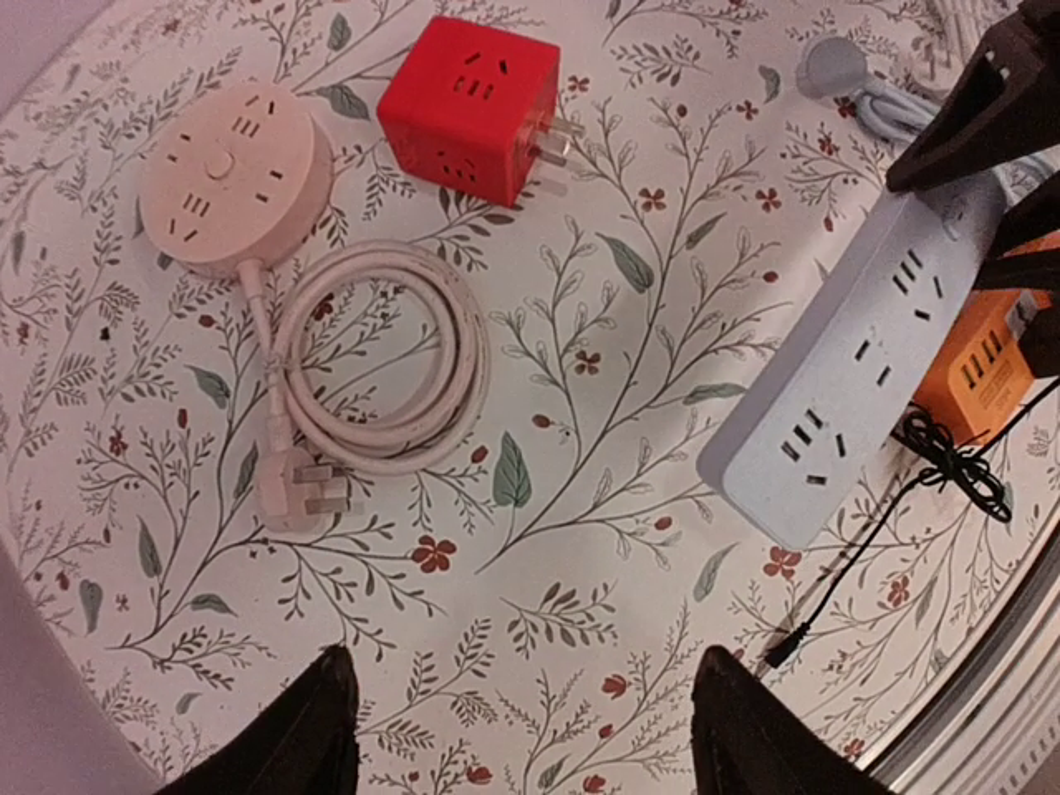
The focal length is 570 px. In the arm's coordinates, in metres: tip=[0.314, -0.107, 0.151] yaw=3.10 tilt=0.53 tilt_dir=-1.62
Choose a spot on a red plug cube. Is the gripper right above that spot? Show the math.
Red plug cube: at (469, 100)
Spot straight below the gripper: (524, 543)
Error right in the image ≈ -0.023 m
Error up in the image ≈ 0.176 m
Image right, in the arm's axes = (cos(yaw), sin(yaw)) = (cos(3.10), sin(3.10)) = (-0.999, 0.042)
Image up, in the arm's axes = (-sin(yaw), cos(yaw)) = (-0.042, -0.999)
Move = error right × image right + error up × image up = -0.023 × (-0.999, 0.042) + 0.176 × (-0.042, -0.999) = (0.016, -0.177) m
Target = tip + move = (0.314, -0.107) + (0.016, -0.177) = (0.330, -0.284) m
Distance to move = √(0.016² + (-0.177)²) = 0.178 m
Lined up (within 0.02 m)? 0.178 ≥ 0.02, so no
